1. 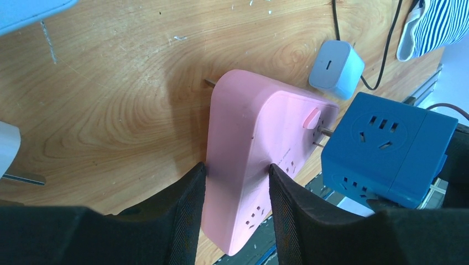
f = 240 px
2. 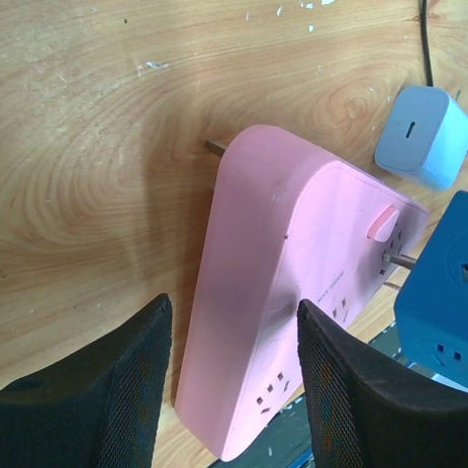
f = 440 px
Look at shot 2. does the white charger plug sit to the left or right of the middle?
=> right
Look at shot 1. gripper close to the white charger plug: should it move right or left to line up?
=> right
